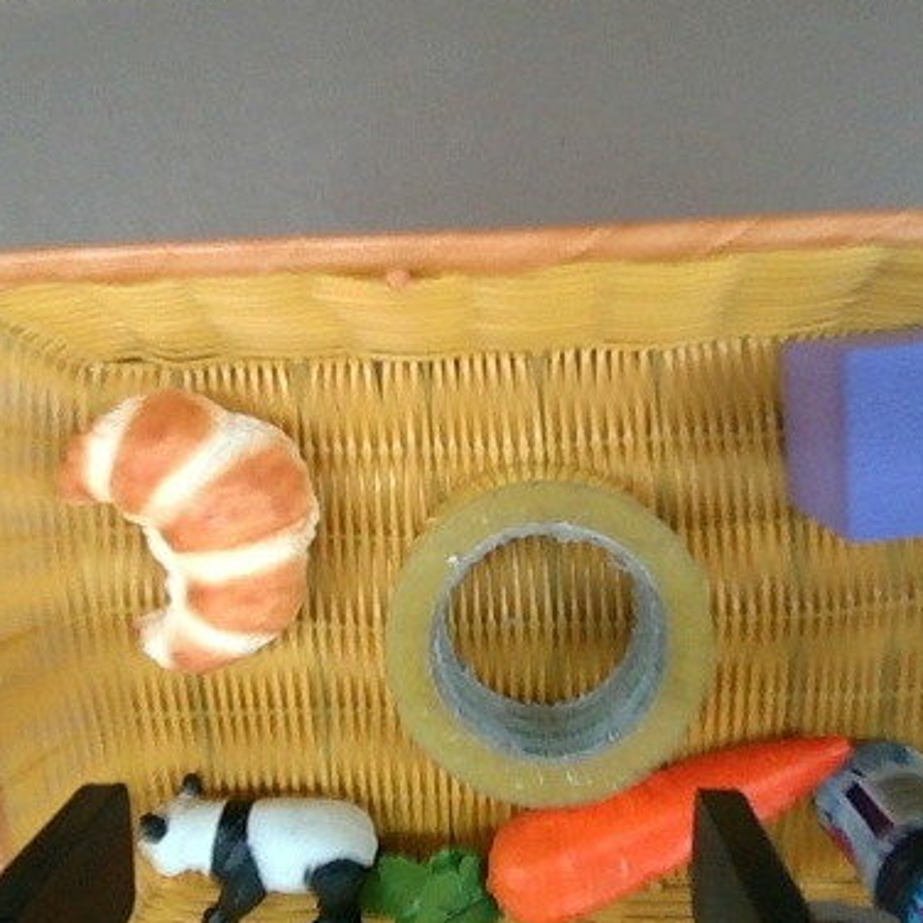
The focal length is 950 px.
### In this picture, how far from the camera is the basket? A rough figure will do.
~35cm.

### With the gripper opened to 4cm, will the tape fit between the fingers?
No.

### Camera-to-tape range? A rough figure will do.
~33cm.

